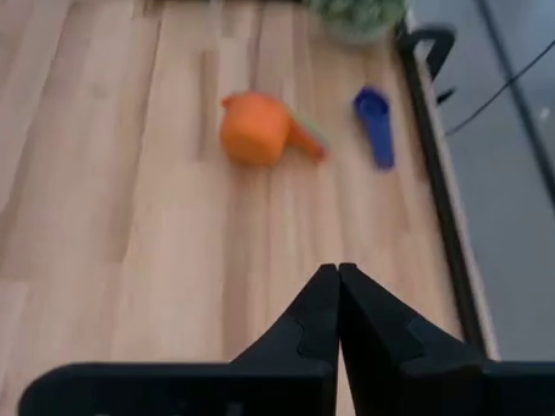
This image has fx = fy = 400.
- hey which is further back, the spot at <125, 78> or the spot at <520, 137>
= spot at <520, 137>
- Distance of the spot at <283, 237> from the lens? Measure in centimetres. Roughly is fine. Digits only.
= 48
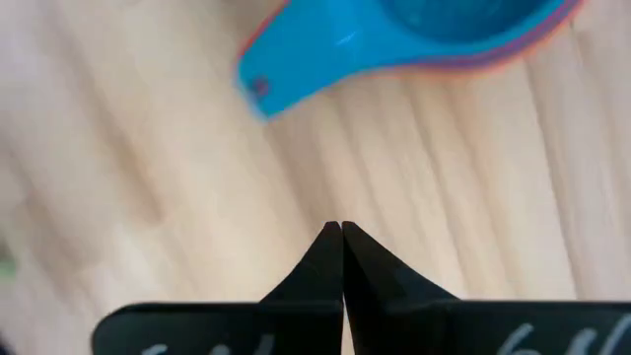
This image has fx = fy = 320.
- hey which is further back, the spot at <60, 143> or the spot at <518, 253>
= spot at <60, 143>
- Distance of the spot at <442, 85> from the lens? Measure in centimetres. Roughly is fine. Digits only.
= 17
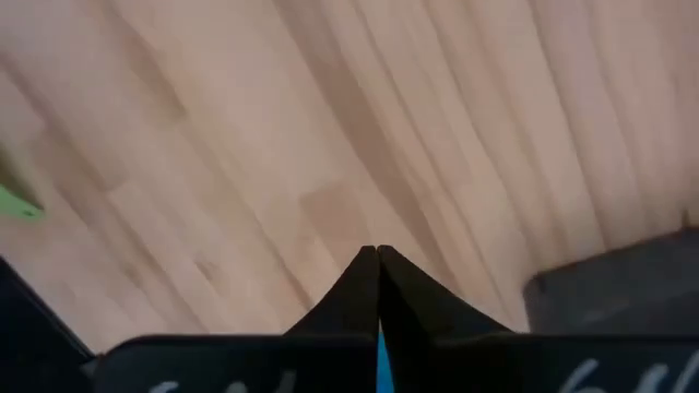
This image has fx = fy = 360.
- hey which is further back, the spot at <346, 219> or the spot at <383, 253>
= spot at <346, 219>
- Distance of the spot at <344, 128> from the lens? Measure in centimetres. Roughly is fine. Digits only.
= 27
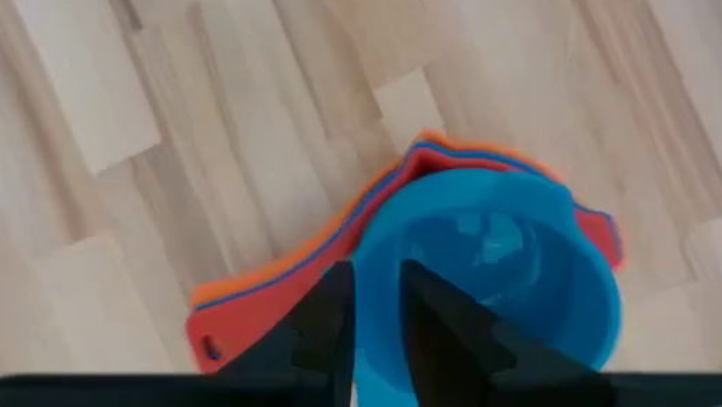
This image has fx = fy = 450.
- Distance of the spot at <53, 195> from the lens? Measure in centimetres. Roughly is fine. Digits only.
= 21
